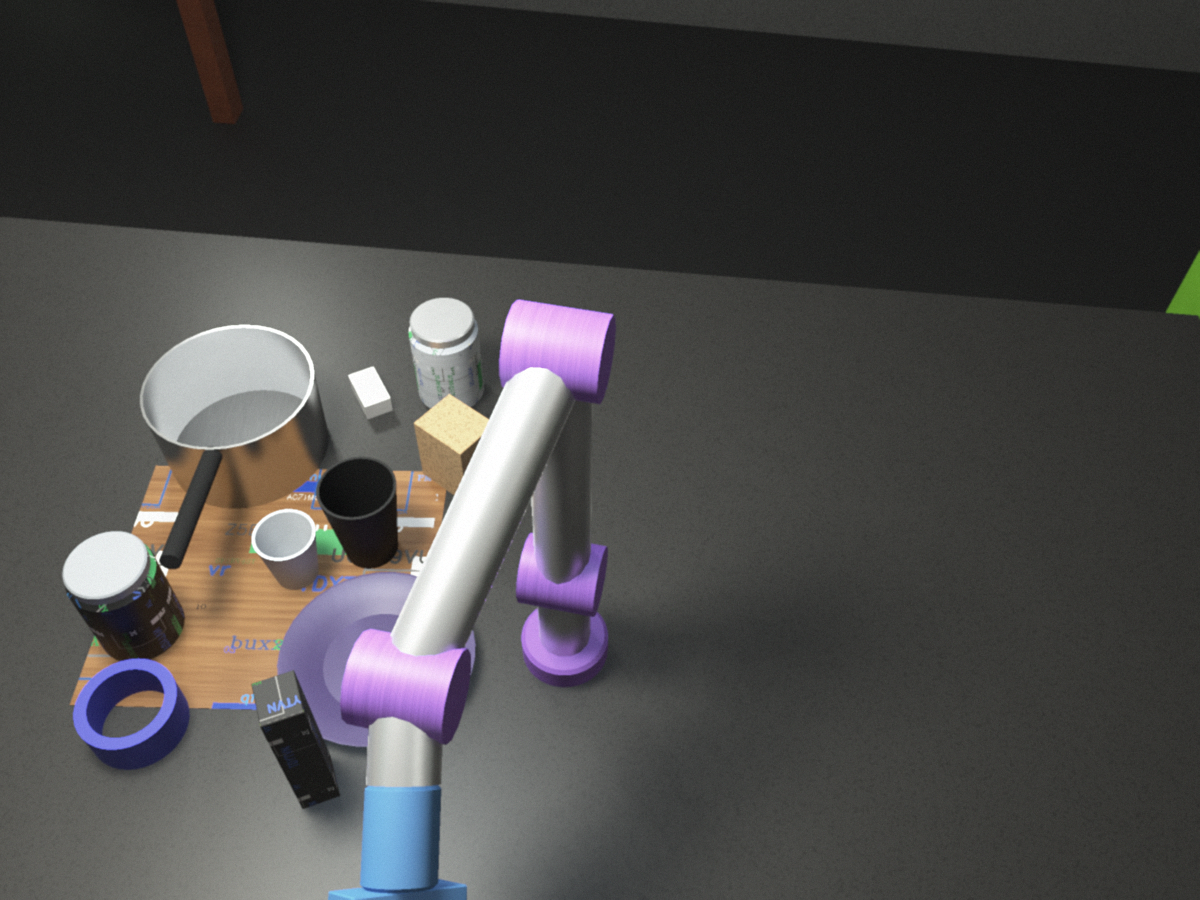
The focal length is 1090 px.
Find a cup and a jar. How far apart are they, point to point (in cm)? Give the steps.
Cup: pixel (358, 498), depth ~ 126.3 cm
Jar: pixel (446, 352), depth ~ 133.2 cm
Difference across the image ~ 19.7 cm
Depth difference = 133.2 - 126.3 = 6.9 cm
Distance = sqrt(difference across the image**2 + depth difference**2) = sqrt(19.7**2 + 6.9**2) = 20.9 cm
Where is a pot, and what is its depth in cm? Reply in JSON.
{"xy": [233, 408], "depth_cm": 141.6}
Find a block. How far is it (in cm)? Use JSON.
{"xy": [370, 392], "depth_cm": 141.0}
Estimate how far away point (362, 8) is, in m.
3.539
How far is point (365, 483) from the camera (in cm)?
125.0
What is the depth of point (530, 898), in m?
1.031
